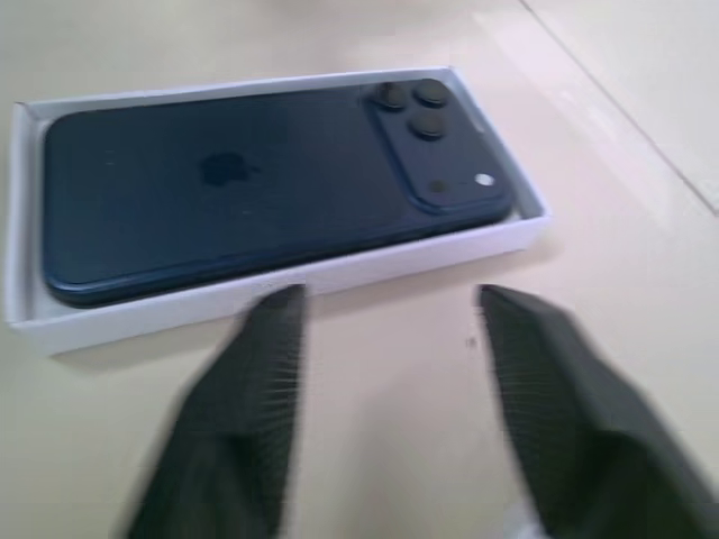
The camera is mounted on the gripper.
Q1. Compare the spot at 296,350 with the spot at 560,61: which one is closer to the camera?
A1. The spot at 296,350.

Q2. Depth of the spot at 545,69 from the viewer? A rough figure will do.
A2. 26 cm.

Q3. Looking at this photo, what's the depth of the spot at 561,339? A rough figure will do.
A3. 7 cm.

Q4. What's the straight distance from the spot at 80,340 over to the spot at 560,61? A rough figure will do.
A4. 29 cm.

Q5. please estimate depth for the spot at 443,162
A rough figure will do.
A5. 17 cm.

Q6. Give me the range from the camera to the spot at 419,78. A rough figure will do.
A6. 21 cm.

